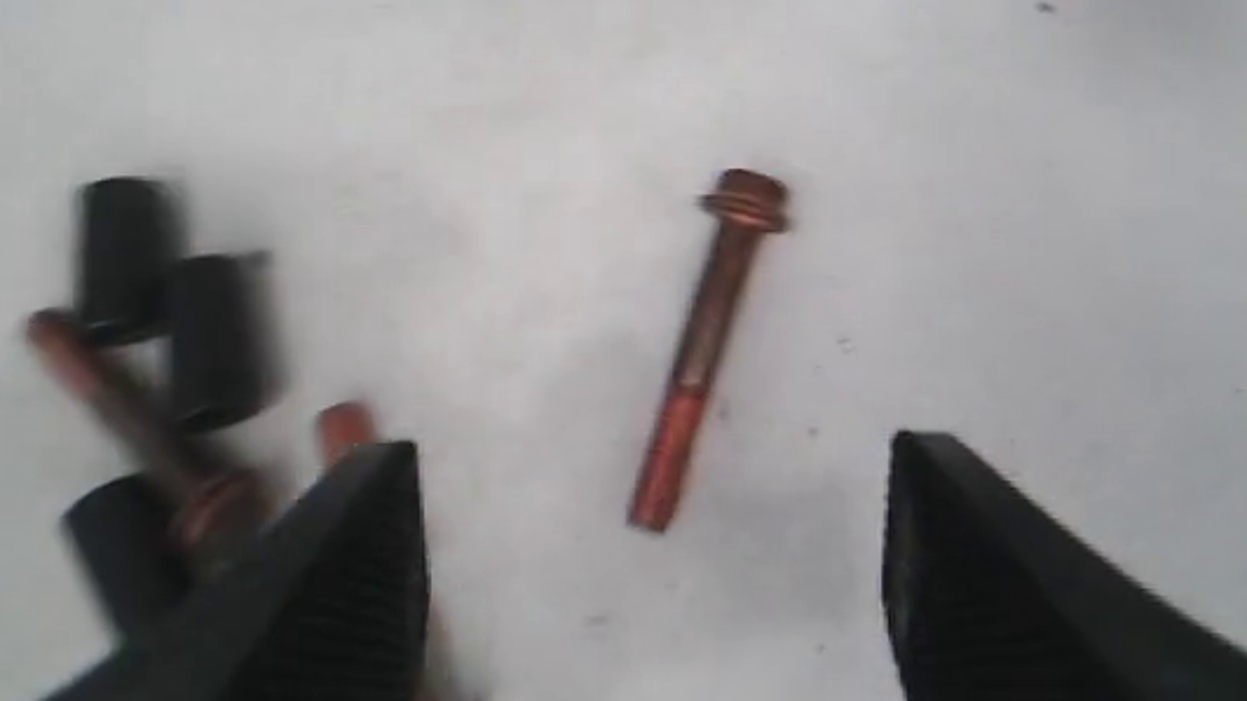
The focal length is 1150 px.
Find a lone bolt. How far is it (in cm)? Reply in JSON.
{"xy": [709, 348], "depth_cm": 26.0}
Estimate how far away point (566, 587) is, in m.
0.253
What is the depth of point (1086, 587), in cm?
8.5
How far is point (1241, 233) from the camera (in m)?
0.256
